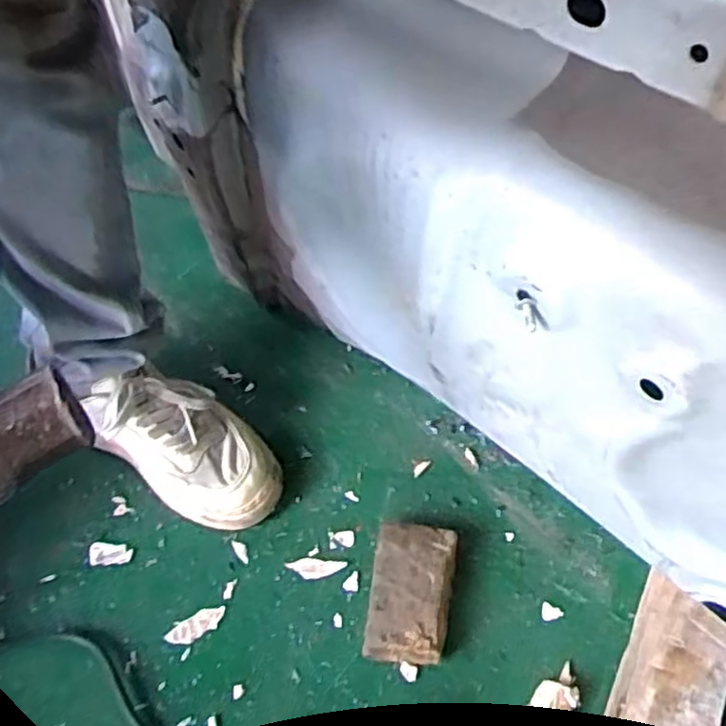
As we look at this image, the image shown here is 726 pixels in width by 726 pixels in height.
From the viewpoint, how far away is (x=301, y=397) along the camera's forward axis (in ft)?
2.50

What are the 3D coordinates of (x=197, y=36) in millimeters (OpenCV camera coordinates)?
(-127, -251, 539)

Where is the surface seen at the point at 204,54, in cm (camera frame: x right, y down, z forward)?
(-12.5, -24.3, 55.1)

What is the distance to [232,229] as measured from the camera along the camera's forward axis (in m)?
0.71

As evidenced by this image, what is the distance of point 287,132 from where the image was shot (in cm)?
55.1

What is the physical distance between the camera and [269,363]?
792 mm

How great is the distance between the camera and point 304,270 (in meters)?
0.67

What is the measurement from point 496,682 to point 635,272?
374 millimetres

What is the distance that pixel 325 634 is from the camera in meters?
0.60

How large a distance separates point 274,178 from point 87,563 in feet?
1.31

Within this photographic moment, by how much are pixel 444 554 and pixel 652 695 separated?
0.19m

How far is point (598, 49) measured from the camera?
31.7cm

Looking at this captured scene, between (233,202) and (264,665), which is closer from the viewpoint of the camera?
(264,665)

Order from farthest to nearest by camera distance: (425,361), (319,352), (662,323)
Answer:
(319,352), (425,361), (662,323)

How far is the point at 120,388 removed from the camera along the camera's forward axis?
0.62 m

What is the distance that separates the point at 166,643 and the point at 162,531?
109mm

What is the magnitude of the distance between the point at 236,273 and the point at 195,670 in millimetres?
413

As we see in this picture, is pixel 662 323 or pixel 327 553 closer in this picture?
pixel 662 323

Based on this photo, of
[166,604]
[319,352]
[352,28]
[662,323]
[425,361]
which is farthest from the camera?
[319,352]

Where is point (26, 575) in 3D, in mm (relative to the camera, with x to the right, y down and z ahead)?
(-313, 198, 652)

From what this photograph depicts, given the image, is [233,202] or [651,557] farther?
[233,202]

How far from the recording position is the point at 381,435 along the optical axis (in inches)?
28.80

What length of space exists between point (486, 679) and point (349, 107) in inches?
18.32
